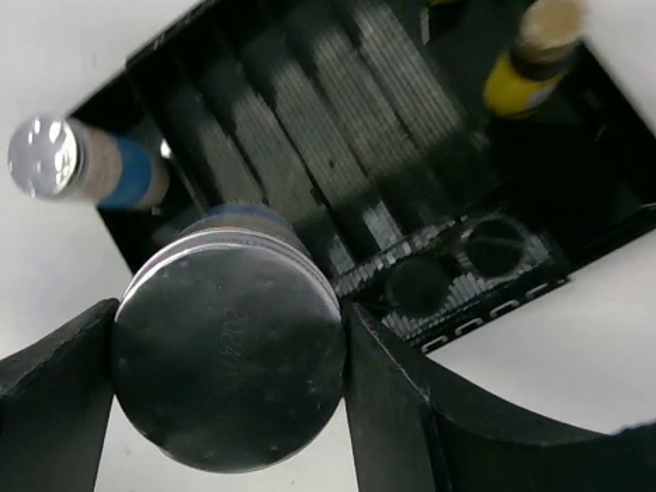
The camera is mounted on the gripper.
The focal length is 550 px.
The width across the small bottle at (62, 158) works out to five centimetres.
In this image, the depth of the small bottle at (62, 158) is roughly thirty-seven centimetres.
